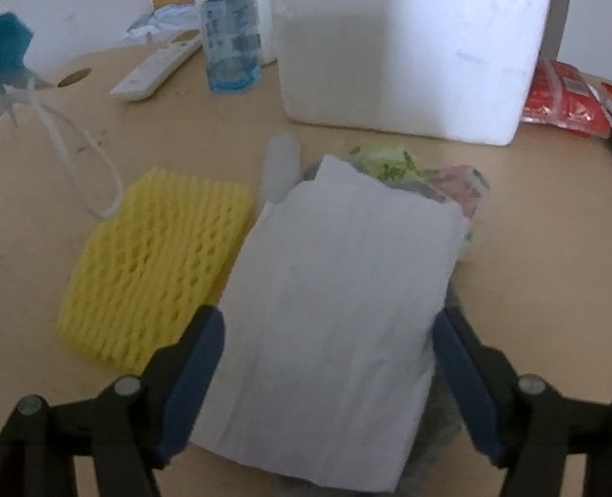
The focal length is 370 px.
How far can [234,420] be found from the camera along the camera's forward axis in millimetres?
113

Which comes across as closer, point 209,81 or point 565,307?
point 565,307

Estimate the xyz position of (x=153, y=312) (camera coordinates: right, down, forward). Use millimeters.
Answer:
(-63, 27, 141)

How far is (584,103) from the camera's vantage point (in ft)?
0.712

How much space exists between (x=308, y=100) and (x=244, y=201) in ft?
0.325

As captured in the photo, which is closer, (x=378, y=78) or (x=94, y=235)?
(x=94, y=235)

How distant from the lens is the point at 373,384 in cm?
11.2

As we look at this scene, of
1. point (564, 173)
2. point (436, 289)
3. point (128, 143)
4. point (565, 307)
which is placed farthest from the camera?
point (128, 143)

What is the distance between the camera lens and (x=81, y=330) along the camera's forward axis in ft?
0.452

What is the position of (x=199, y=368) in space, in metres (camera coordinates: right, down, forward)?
(-0.028, 0.032, 0.093)

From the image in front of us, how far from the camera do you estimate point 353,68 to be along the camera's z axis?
0.699ft

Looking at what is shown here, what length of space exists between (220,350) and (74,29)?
1.517 meters

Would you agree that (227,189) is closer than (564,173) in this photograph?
Yes

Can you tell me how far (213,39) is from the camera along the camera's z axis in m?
0.272

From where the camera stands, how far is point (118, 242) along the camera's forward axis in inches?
6.47

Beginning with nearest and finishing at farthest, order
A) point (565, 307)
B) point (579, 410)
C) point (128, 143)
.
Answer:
point (579, 410)
point (565, 307)
point (128, 143)

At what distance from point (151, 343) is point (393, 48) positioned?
0.671ft

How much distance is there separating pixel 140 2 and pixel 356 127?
5.590 feet

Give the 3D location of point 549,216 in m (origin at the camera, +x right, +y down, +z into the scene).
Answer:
(0.146, -0.016, 0.187)

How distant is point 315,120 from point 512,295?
0.177 metres

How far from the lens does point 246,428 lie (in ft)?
0.367

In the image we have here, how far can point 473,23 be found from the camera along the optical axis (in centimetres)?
16.8

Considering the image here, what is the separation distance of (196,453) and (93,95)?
394mm
